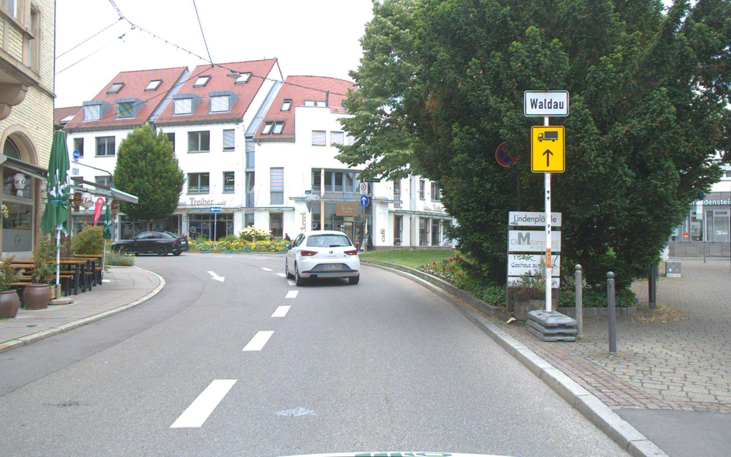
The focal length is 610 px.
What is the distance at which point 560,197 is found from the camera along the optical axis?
9577mm

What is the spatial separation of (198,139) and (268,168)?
7.67 metres

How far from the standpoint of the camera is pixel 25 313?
11425 mm

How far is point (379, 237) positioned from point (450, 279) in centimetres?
3546

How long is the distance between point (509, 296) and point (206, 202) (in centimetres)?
4325

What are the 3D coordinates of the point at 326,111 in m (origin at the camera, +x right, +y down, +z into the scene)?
(-3.51, -8.47, 48.33)

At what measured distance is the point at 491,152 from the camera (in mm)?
10816

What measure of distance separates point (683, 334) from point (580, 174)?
2.47 metres

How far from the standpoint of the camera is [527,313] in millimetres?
8999

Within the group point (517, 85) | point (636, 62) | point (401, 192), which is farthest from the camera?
point (401, 192)

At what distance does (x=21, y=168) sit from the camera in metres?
15.9

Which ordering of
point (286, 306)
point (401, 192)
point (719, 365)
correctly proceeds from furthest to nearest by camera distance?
point (401, 192), point (286, 306), point (719, 365)

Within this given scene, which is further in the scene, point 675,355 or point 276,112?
point 276,112

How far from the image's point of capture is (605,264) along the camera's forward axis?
34.1 feet

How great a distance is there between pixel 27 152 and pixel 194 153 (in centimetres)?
3391

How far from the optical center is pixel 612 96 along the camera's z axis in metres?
9.36

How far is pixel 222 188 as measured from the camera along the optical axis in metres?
49.5

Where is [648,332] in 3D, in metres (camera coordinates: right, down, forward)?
(3.77, 1.40, 8.36)

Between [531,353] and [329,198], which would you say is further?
[329,198]

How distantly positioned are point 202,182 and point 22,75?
42.7 metres

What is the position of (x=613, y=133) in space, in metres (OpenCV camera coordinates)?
(3.78, -1.36, 9.61)

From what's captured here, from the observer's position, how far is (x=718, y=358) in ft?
22.4
